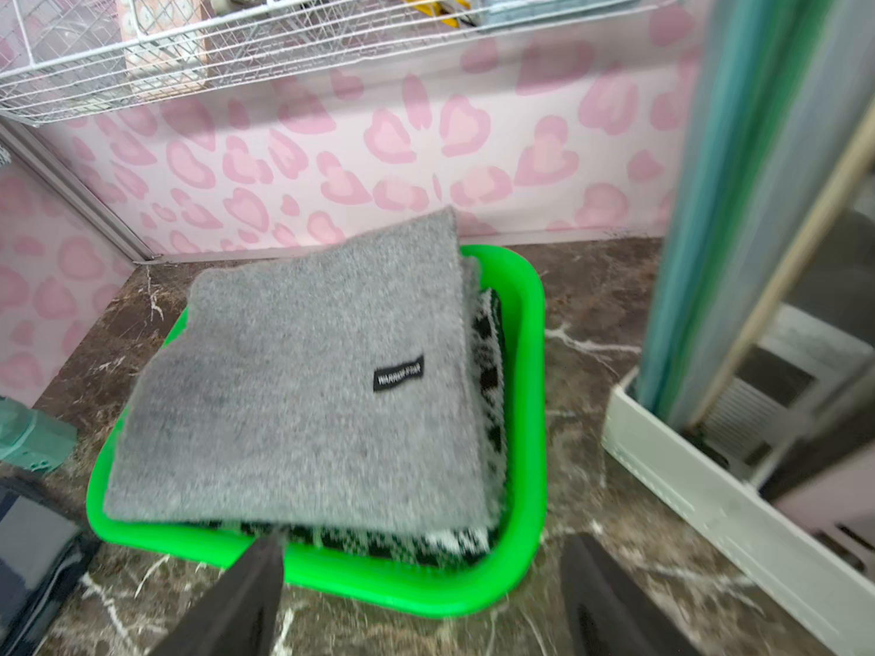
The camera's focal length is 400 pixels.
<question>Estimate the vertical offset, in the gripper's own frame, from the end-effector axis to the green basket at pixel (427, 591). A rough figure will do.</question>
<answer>5 inches down</answer>
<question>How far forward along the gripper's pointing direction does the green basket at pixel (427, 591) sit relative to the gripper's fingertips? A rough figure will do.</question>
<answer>3 inches</answer>
